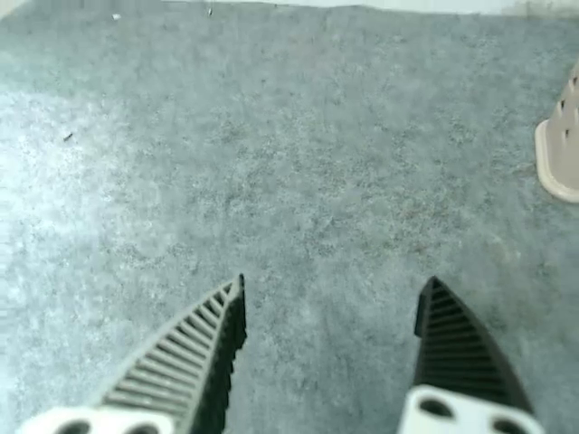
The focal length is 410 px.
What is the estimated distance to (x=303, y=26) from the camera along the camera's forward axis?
0.995 ft

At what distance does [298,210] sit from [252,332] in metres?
0.07

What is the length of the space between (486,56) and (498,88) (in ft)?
0.10

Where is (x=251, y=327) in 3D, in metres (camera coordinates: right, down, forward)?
(-0.017, 0.049, 0.187)

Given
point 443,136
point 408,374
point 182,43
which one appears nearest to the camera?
point 408,374

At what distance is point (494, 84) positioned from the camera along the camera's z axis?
0.25m

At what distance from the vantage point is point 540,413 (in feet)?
0.52

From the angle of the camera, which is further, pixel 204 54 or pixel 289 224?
pixel 204 54

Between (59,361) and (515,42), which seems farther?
(515,42)

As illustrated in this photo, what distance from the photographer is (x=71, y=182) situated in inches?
9.54

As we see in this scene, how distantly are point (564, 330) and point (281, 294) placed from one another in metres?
0.12

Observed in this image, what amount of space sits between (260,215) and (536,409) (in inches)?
5.84

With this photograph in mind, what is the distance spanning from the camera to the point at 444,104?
0.25 metres

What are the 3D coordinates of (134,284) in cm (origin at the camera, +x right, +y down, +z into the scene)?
(-7.7, 3.2, 20.5)

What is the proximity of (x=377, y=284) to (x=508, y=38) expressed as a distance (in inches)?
7.97

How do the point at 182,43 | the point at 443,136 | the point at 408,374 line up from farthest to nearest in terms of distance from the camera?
the point at 182,43, the point at 443,136, the point at 408,374

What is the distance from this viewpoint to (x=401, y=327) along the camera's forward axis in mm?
181

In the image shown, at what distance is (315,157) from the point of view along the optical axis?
0.774ft

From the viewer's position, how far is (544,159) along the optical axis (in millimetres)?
215

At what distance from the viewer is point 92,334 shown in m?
0.19

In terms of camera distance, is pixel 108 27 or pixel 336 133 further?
pixel 108 27

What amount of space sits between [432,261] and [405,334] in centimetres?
3.9

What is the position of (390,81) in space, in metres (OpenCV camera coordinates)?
(0.065, -0.089, 0.263)
